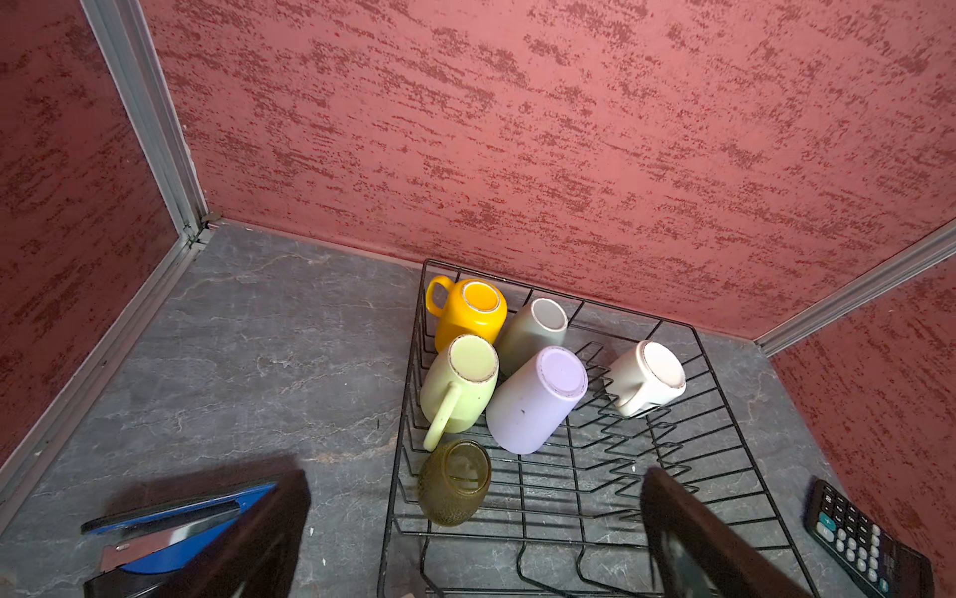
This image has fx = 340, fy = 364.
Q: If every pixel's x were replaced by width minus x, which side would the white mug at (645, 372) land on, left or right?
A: left
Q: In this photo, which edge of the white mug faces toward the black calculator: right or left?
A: right
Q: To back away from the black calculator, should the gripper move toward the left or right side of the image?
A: left
